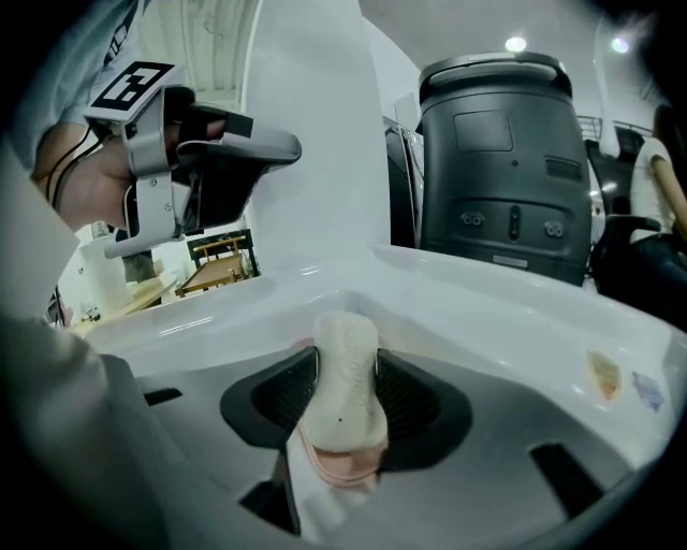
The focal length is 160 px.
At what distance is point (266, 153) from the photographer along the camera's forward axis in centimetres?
11.2

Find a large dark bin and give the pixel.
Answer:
(500,161)

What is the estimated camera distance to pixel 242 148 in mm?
95

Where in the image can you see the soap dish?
[341,468]
